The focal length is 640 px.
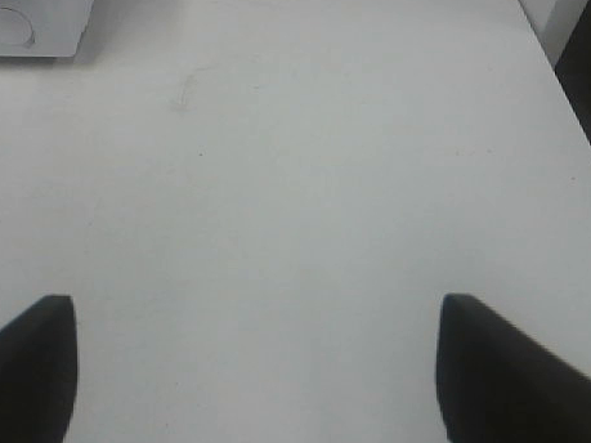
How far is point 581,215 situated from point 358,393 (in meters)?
0.209

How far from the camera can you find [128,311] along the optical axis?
1.279 feet

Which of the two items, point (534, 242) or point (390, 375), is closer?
point (390, 375)

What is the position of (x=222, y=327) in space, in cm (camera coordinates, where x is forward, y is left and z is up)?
(38.8, 4.4, -6.3)

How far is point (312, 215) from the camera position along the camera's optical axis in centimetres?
44.2

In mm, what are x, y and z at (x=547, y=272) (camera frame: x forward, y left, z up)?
(428, -161, -32)

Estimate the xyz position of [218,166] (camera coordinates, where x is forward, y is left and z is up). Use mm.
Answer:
(461, 56, 40)

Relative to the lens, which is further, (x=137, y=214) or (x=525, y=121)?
(x=525, y=121)

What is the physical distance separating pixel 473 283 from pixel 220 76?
0.254 meters

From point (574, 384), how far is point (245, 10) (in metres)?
0.532

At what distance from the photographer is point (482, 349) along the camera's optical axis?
0.345 ft

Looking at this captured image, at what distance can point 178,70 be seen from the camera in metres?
0.520

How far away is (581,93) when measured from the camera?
1.644 meters

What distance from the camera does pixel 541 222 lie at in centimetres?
45.2

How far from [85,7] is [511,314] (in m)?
0.399

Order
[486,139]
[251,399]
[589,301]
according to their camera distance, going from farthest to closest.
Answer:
[486,139]
[589,301]
[251,399]

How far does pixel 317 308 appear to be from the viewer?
400mm

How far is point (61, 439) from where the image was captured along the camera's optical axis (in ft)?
0.357

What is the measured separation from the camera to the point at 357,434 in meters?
0.358

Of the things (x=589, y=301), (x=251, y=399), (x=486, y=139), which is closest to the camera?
(x=251, y=399)

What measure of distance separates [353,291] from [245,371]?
0.278 feet

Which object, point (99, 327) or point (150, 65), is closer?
point (99, 327)

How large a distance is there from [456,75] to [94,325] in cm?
34.9
